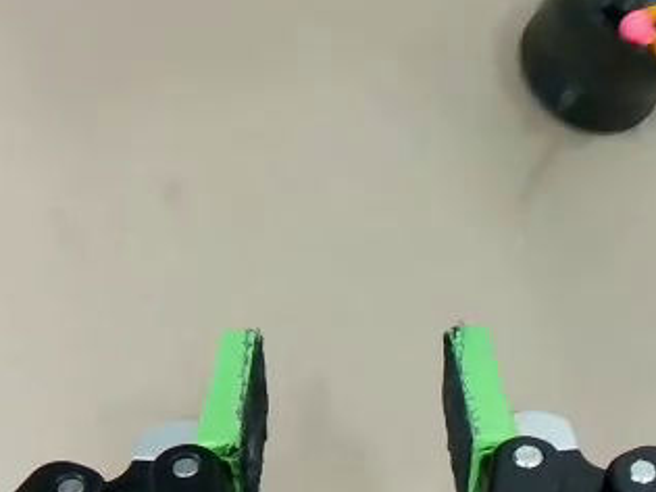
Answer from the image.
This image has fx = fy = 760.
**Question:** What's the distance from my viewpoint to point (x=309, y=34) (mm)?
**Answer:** 380 millimeters

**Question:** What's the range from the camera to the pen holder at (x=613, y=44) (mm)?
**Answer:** 291 millimeters

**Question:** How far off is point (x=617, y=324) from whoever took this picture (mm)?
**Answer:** 356 millimeters

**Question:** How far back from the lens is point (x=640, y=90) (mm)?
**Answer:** 318 millimeters

